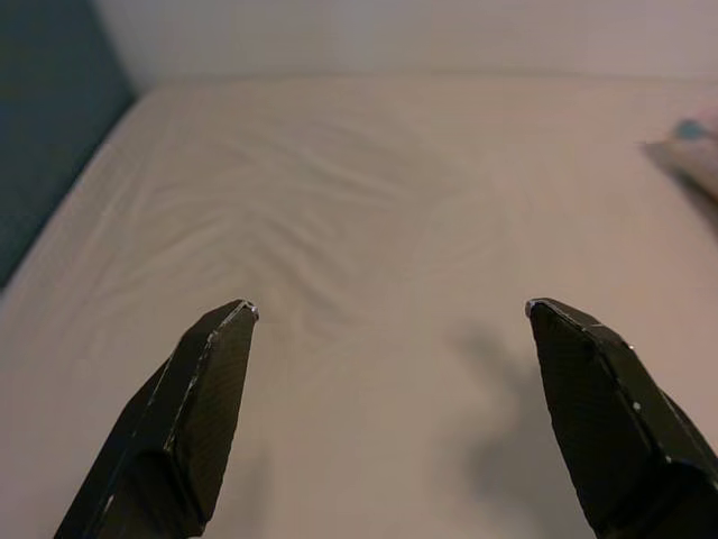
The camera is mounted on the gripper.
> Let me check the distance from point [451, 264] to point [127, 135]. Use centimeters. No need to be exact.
I get 61 cm.
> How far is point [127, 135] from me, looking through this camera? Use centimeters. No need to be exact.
Looks like 79 cm.
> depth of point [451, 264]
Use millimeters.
533 mm from the camera.
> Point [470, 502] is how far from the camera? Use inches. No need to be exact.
About 15 in from the camera.
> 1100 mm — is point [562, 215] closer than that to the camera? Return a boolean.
true
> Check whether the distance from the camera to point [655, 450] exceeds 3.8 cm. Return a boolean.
true
